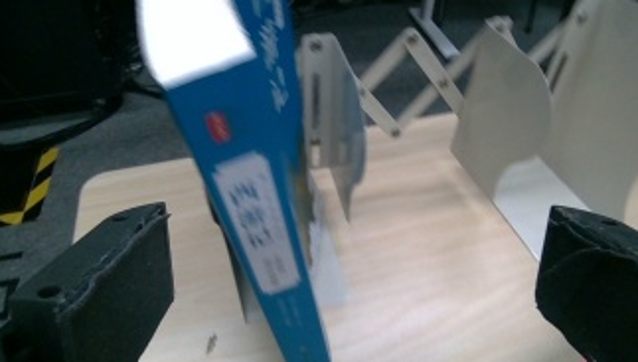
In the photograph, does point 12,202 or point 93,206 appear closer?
point 93,206

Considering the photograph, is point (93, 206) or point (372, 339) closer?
point (372, 339)

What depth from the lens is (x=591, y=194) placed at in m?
0.405

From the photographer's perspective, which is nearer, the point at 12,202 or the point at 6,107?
the point at 12,202

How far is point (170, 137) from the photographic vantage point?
58.90 inches

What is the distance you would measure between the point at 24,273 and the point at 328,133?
108.3 centimetres

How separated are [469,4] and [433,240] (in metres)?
2.214

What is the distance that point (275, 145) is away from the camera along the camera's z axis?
0.486 feet

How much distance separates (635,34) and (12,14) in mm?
1540

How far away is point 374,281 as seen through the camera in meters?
0.351

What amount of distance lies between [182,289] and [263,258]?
0.190 metres

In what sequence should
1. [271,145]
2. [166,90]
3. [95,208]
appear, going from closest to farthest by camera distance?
[166,90] → [271,145] → [95,208]

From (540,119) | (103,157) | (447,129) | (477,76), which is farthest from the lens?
(103,157)

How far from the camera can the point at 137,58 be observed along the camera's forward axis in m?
1.873

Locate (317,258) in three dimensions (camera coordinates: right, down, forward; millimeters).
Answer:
(-2, 67, 368)

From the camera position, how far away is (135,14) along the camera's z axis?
6.221ft

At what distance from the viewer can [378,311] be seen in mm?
332

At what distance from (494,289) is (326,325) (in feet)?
0.463

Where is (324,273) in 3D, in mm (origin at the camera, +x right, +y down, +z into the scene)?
(5, 78, 357)

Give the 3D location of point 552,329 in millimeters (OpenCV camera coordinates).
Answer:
(178, 113, 321)

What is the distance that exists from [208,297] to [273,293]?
0.154 meters

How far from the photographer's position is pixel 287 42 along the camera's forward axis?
300 millimetres

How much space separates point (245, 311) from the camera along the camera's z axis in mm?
330
